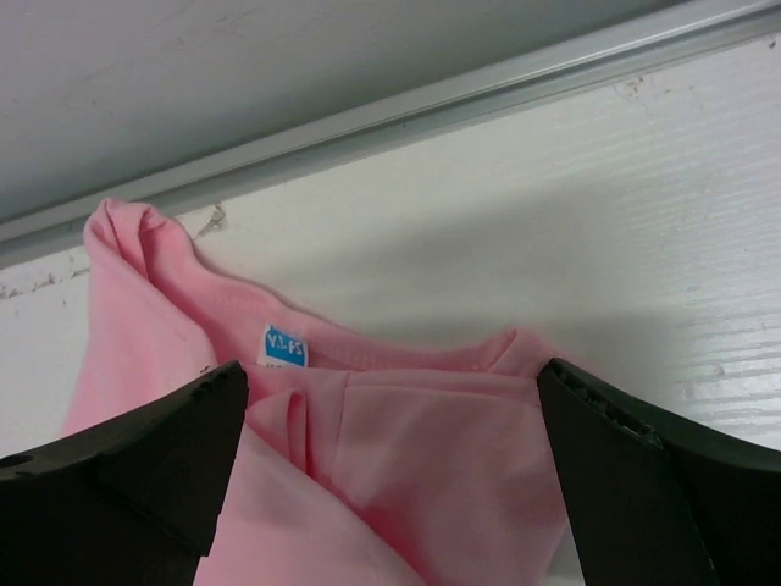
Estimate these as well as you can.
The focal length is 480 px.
Which is nearer to the fingertips of the gripper, the metal rail @ <403, 104> or the blue label @ <286, 346>? -> the blue label
